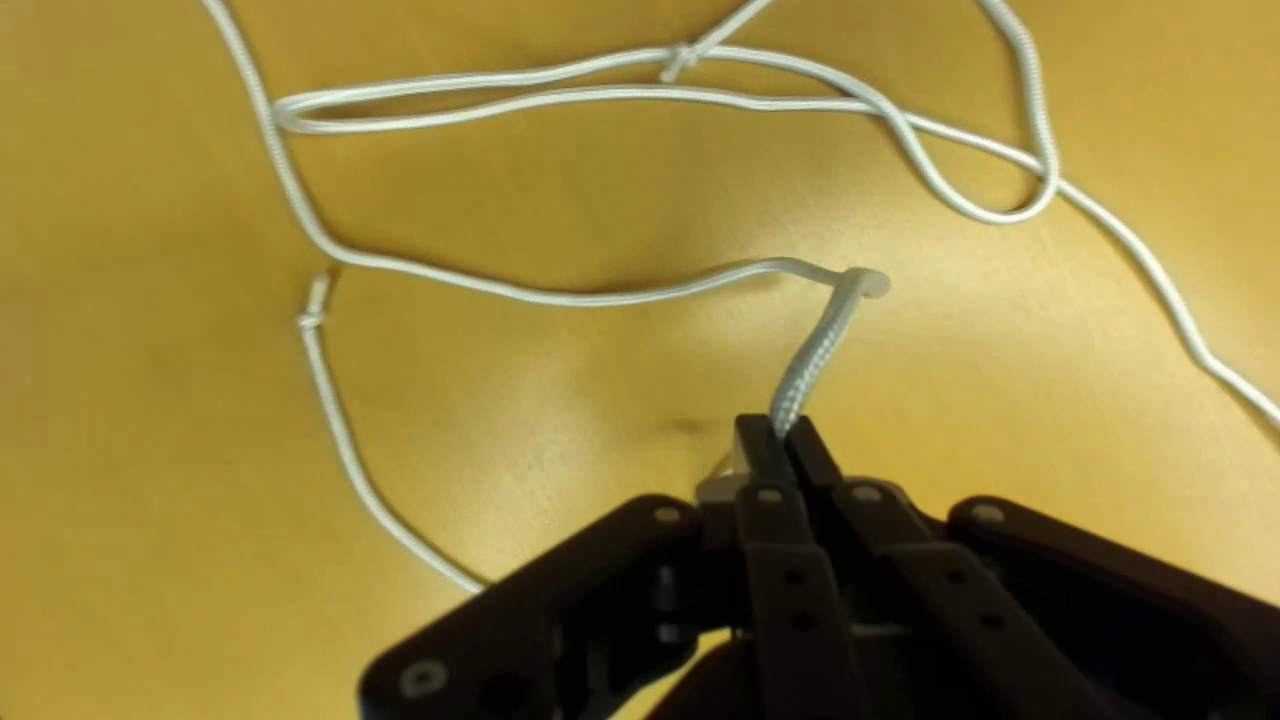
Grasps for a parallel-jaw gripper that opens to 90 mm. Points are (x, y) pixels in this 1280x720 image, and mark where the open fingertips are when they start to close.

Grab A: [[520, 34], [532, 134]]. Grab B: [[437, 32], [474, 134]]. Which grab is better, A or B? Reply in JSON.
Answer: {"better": "B", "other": "slips"}

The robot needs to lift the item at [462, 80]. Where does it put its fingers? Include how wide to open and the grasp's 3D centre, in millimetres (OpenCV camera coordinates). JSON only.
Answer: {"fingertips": [[458, 54], [477, 117]], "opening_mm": 28, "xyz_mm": [-79, -125, 331]}

